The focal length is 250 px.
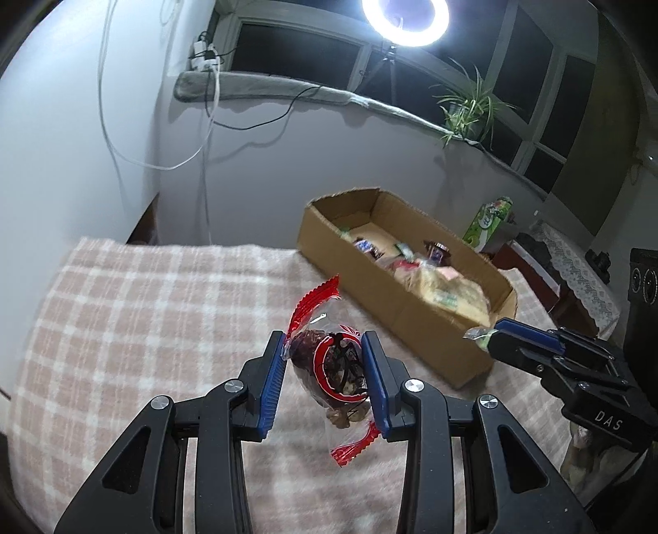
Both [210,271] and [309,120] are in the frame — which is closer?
[210,271]

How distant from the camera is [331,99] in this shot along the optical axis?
1.656 feet

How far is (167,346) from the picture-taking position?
0.173 meters

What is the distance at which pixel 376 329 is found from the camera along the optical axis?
24.8 cm

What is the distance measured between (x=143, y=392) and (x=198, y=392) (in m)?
0.046

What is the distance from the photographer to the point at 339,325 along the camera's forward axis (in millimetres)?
115

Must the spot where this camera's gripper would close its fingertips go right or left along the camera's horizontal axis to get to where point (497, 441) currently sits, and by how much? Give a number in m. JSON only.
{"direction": "right", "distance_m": 0.048}

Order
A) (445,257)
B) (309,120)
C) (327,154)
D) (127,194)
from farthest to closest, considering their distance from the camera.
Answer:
(327,154)
(309,120)
(127,194)
(445,257)

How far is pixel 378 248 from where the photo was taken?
34.6cm

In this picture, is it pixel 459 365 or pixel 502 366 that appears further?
pixel 502 366

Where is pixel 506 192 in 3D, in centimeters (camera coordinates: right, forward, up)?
(75.7, 81.2, 33.6)

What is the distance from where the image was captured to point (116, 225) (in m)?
0.346

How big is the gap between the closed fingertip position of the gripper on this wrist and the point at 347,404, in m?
0.040

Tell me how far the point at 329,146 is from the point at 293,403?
1.980ft

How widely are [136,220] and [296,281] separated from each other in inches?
17.45

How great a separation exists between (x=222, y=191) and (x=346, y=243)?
515 millimetres

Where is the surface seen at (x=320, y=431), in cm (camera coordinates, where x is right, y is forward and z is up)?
(-0.3, 16.1, -11.7)

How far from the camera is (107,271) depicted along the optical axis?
0.197m

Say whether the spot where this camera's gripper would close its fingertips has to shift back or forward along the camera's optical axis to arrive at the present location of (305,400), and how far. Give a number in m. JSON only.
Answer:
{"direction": "forward", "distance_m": 0.047}

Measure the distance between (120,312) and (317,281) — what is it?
209 millimetres

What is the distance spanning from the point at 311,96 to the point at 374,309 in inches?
20.50

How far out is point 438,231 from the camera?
33.8cm

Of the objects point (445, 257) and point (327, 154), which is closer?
point (445, 257)

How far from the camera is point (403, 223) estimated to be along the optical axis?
369 millimetres

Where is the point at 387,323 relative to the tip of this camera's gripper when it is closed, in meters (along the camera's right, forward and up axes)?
(0.063, 0.115, -0.015)

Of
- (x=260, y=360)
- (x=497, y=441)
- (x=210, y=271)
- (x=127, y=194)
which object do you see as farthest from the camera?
(x=127, y=194)

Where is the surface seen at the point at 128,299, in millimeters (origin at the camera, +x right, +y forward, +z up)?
(-187, 187, -25)
